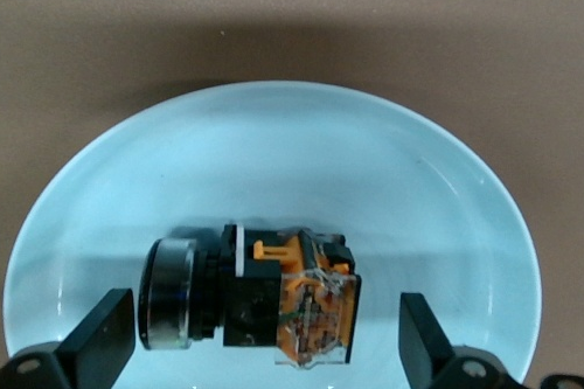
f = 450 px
To line the gripper up with the orange switch at column 251, row 296, it should move 5 millimetres left and 14 millimetres up.
